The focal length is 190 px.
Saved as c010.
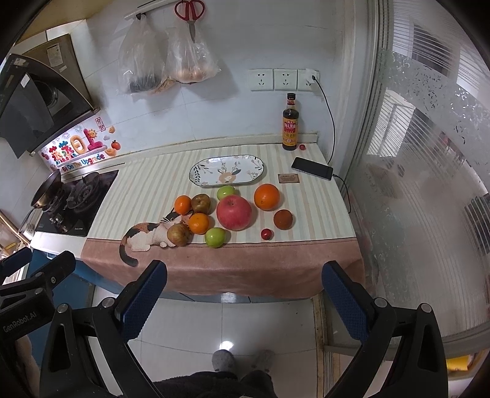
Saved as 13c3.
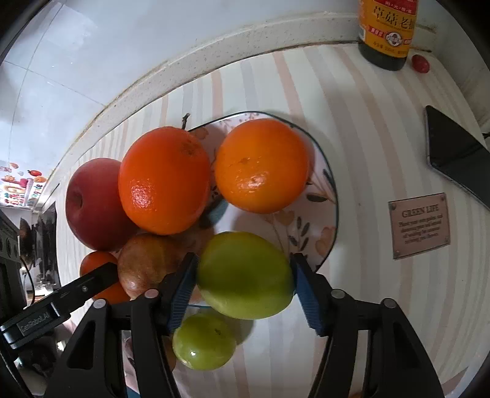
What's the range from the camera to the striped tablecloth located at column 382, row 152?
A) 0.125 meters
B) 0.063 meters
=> A) 0.125 meters
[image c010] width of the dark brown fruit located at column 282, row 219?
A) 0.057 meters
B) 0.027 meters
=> A) 0.057 meters
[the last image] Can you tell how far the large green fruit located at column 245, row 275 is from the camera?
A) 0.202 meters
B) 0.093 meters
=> B) 0.093 meters
